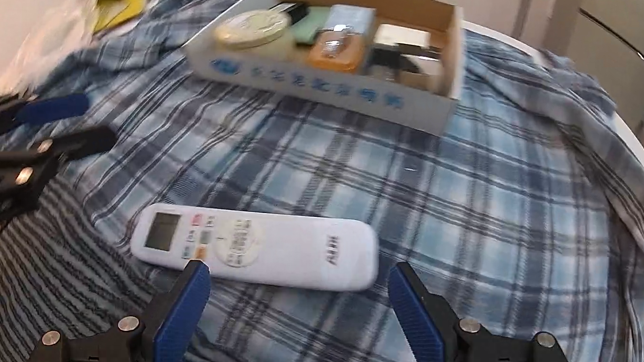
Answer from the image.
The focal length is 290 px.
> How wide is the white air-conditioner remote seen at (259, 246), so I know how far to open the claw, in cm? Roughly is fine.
approximately 4 centimetres
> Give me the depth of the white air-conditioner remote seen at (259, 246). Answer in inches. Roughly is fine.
approximately 6 inches
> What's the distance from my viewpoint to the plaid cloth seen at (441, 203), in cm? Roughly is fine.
approximately 17 centimetres
